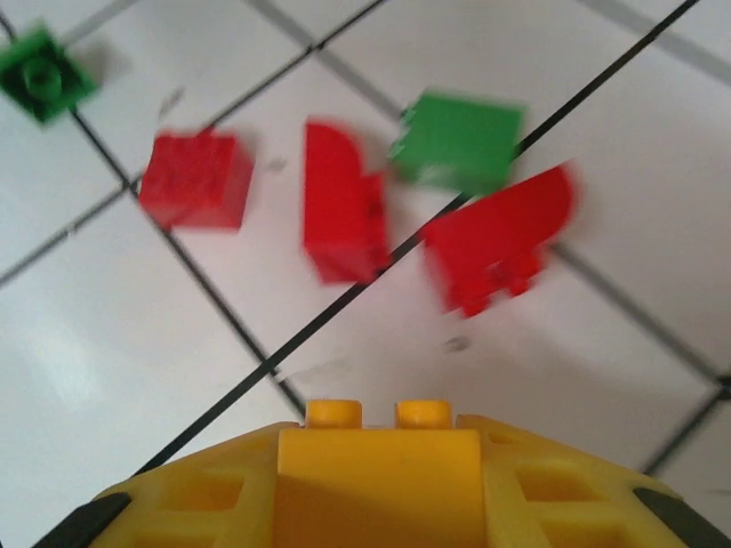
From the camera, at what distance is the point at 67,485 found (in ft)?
0.476

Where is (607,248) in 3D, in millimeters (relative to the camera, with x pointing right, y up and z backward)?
(82, 10, -152)

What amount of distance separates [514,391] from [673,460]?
4.7 cm

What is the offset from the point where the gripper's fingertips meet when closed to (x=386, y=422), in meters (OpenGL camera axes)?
(0.005, -0.011, -0.047)

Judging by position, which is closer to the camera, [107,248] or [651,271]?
[651,271]

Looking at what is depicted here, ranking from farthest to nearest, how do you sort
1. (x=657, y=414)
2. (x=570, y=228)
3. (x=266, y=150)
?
(x=266, y=150), (x=570, y=228), (x=657, y=414)

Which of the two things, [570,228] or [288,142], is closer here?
[570,228]

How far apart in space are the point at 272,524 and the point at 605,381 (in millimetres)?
115

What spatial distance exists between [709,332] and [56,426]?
0.216 metres

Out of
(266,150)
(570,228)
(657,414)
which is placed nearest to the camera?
(657,414)

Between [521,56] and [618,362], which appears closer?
[618,362]

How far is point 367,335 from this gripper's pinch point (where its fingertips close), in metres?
0.060

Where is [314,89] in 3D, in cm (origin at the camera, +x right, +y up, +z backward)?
(-2.1, 8.1, -19.2)

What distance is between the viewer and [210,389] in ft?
0.495

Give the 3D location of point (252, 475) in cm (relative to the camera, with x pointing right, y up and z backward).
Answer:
(-1.7, -3.0, -6.9)

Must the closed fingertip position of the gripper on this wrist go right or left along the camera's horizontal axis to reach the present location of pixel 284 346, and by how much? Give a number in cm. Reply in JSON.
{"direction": "left", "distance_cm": 2.9}

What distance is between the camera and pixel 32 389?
6.23 inches

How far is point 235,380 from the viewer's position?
15.1 centimetres

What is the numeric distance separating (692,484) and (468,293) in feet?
0.271

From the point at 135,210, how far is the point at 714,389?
0.692 feet

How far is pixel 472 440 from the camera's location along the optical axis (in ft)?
0.233

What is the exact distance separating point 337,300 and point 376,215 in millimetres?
35

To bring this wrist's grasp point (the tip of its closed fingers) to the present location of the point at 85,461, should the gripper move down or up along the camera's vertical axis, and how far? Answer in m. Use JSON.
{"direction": "down", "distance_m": 0.026}

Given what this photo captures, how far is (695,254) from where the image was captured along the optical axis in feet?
0.485

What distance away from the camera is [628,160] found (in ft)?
0.533

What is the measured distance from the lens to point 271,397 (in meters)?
0.148

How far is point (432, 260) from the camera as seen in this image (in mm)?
133
